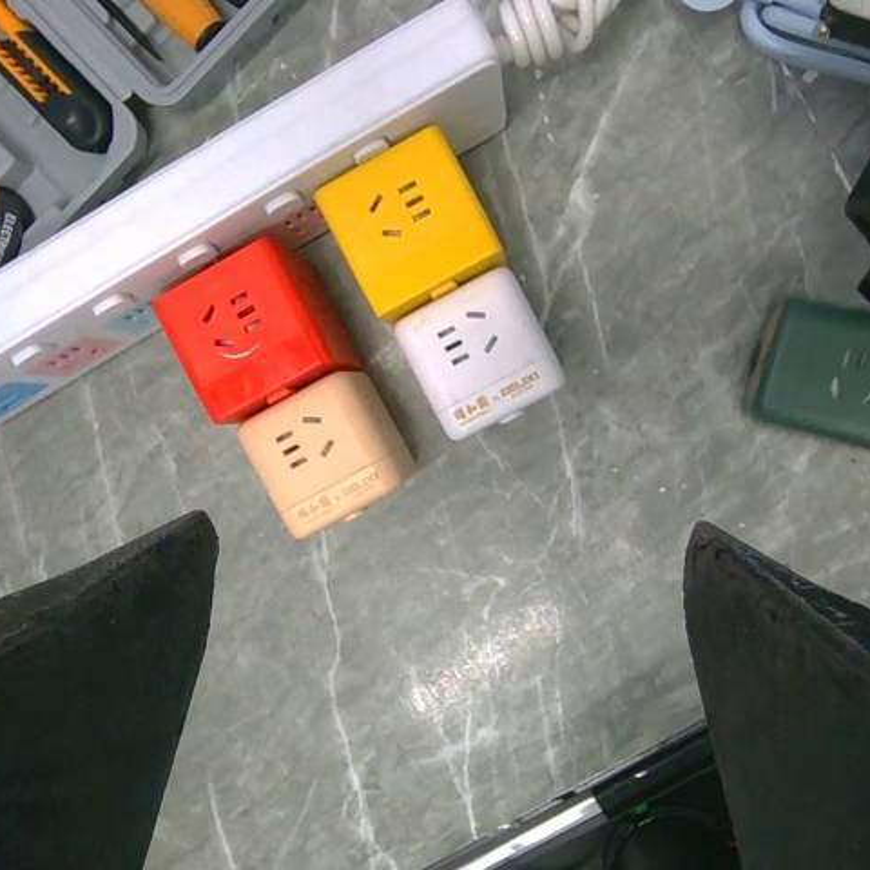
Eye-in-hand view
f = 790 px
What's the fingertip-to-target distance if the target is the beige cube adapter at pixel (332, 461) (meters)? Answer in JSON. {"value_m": 0.197}
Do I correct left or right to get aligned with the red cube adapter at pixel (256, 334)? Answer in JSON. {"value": "left"}
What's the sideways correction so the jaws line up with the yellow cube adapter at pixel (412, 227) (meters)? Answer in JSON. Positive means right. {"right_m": -0.024}
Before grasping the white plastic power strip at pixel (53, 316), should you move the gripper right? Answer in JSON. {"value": false}
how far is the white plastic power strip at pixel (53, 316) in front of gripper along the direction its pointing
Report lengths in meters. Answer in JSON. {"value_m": 0.152}
